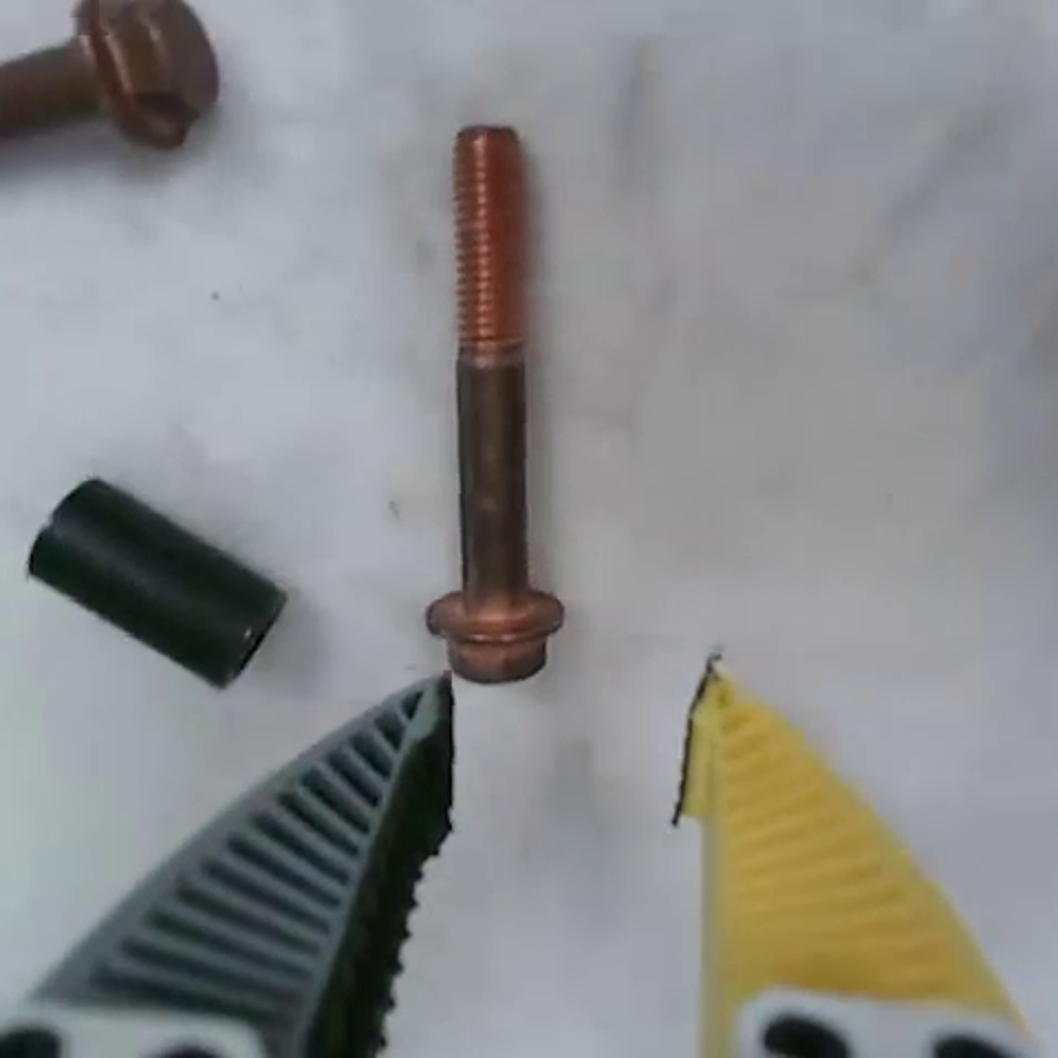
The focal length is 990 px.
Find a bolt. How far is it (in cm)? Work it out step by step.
Location: (494, 422)
Edge pixels: (492, 683), (520, 150)
Span in pixels = √((520 − 492)² + (683 − 150)²) = 534 px
Real span ≈ 7.8 cm
Distance from the camera = focal length × real span ÷ span in pixels = 990 × 7.8 ÷ 534 = 14.5 cm
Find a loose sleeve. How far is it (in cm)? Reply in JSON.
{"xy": [159, 578], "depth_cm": 15.6}
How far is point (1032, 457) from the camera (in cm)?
14.7
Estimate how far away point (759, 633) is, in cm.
16.2
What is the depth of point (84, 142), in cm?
15.4
